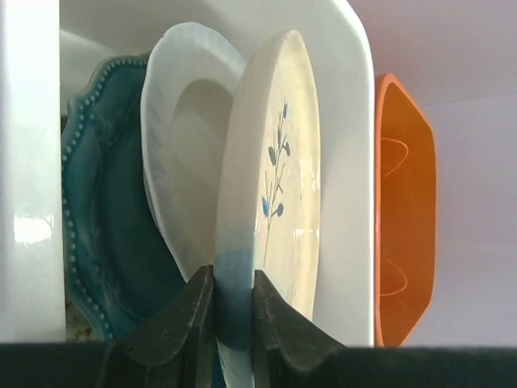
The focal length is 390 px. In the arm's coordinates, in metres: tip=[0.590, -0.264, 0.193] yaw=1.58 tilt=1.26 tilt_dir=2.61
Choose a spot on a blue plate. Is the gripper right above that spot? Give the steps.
Blue plate: at (122, 275)
Where the gripper would land: (120, 273)
Error right in the picture ≈ 0.003 m
Error up in the picture ≈ -0.001 m
Picture right, in the arm's axes = (cos(yaw), sin(yaw)) = (cos(1.58), sin(1.58)) = (-0.009, 1.000)
Picture up, in the arm's axes = (-sin(yaw), cos(yaw)) = (-1.000, -0.009)
Move = error right * picture right + error up * picture up = 0.003 * (-0.009, 1.000) + (-0.001) * (-1.000, -0.009) = (0.001, 0.003) m
Goal = tip + move = (0.590, -0.264) + (0.001, 0.003) = (0.591, -0.261) m
Distance to move = sqrt(0.001^2 + 0.003^2) = 0.003 m
Lined up (within 0.02 m)? 0.003 < 0.02, so yes
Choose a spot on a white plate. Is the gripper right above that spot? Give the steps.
White plate: at (264, 118)
Where the gripper would land: (120, 273)
Error right in the picture ≈ -0.020 m (measured in the arm's xy plane; from this camera angle, the point appears right of the landing spot)
Error up in the picture ≈ 0.051 m
Picture right, in the arm's axes = (cos(yaw), sin(yaw)) = (cos(1.58), sin(1.58)) = (-0.009, 1.000)
Picture up, in the arm's axes = (-sin(yaw), cos(yaw)) = (-1.000, -0.009)
Move = error right * picture right + error up * picture up = -0.020 * (-0.009, 1.000) + 0.051 * (-1.000, -0.009) = (-0.051, -0.020) m
Goal = tip + move = (0.590, -0.264) + (-0.051, -0.020) = (0.539, -0.284) m
Distance to move = sqrt((-0.051)^2 + (-0.020)^2) = 0.055 m
Lined up (within 0.02 m)? 0.055 >= 0.02, so no
